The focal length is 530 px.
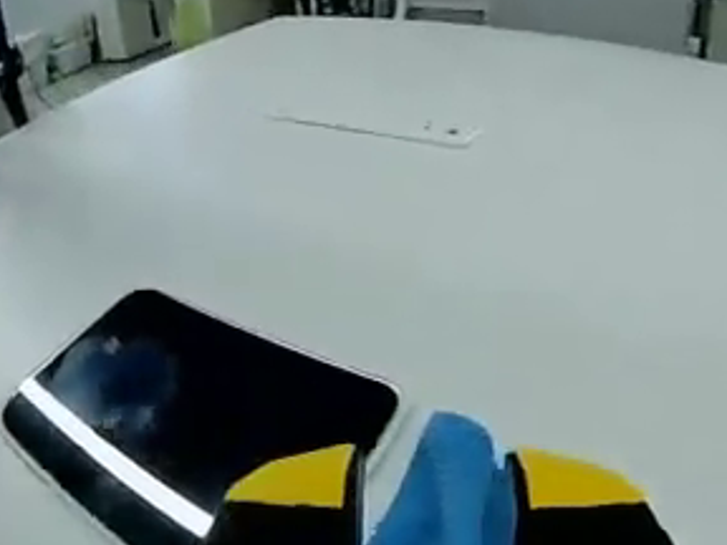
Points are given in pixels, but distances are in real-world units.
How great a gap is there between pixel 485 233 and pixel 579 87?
16.50 inches

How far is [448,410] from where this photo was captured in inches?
11.04

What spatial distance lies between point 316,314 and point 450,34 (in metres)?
0.83

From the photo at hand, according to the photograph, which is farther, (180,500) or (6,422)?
(6,422)

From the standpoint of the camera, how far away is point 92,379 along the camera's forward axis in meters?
0.30

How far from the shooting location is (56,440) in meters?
0.27

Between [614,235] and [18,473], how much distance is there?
17.94 inches

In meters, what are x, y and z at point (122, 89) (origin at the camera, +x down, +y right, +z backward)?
(-0.318, -0.442, -0.853)

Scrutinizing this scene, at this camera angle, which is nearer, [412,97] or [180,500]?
[180,500]

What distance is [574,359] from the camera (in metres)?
0.30

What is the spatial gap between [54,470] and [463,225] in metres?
0.34

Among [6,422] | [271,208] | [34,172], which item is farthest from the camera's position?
[34,172]

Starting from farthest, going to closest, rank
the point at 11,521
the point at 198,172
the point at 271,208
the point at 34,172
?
1. the point at 34,172
2. the point at 198,172
3. the point at 271,208
4. the point at 11,521

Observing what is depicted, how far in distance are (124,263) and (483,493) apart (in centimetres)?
33.5

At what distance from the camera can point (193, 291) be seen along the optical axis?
378 mm

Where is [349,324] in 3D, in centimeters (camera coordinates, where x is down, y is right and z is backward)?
(3.3, -0.9, -34.2)

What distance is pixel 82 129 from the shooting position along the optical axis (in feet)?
2.30

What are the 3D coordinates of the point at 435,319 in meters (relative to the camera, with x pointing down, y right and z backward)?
(0.030, 0.046, -0.340)

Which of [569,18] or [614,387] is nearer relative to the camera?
[614,387]

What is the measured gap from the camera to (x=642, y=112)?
0.61 metres

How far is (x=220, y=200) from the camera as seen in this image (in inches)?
19.19

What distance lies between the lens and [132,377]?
1.007ft

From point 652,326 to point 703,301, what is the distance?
2.14 inches
